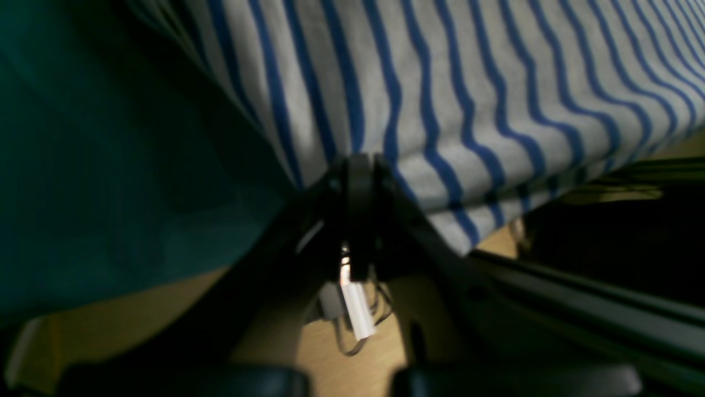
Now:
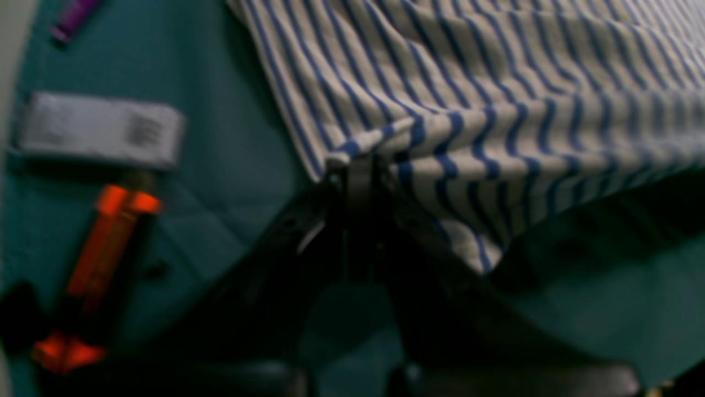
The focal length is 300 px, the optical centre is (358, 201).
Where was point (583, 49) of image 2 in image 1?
out of view
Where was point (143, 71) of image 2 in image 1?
out of view
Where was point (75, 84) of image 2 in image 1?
out of view
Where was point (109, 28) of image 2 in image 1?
out of view
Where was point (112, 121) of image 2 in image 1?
out of view
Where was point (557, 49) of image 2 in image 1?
out of view
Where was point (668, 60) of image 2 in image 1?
out of view
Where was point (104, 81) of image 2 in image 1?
out of view
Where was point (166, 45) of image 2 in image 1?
out of view
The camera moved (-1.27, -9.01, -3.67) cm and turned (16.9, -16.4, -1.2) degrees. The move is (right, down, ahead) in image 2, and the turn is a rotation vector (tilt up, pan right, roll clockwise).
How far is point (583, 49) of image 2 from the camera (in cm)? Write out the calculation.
Same point in image 1: out of view, so can't triangulate
Depth ≈ 22.3 cm
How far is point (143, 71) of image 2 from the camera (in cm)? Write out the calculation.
Same point in image 1: out of view, so can't triangulate
Depth ≈ 25.4 cm
